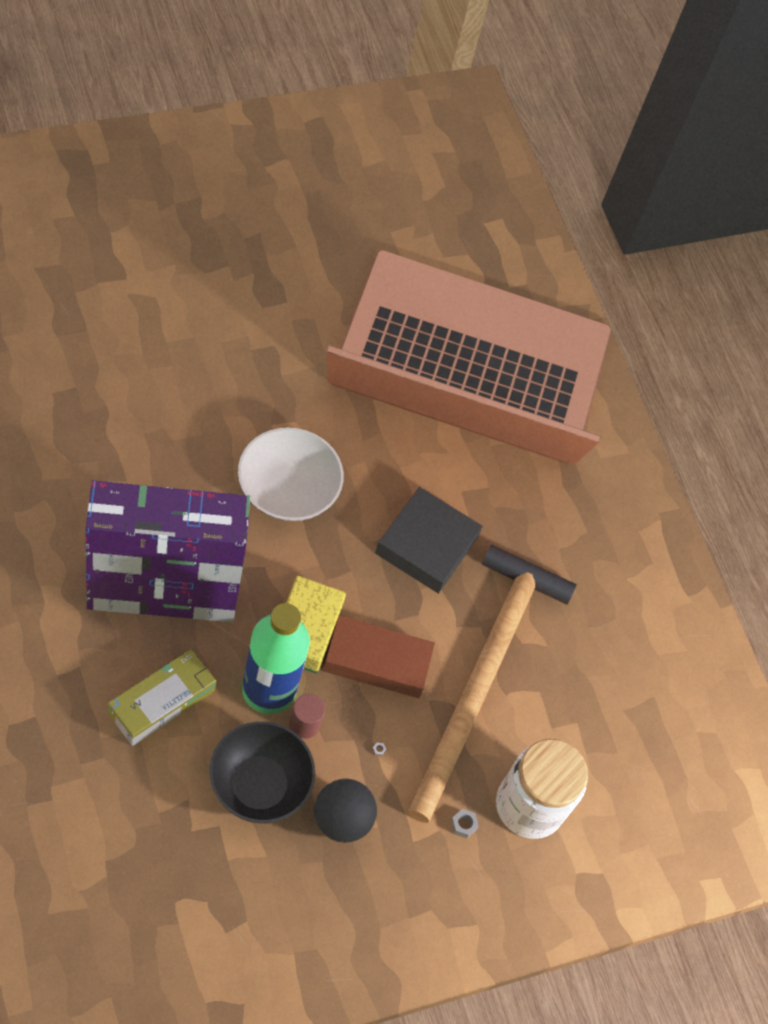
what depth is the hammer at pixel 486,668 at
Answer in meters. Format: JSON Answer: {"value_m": 1.86}
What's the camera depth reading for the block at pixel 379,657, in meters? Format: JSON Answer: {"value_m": 1.84}
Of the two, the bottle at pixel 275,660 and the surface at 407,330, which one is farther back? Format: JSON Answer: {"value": "surface at 407,330"}
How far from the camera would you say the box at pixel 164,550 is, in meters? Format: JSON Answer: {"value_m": 1.71}
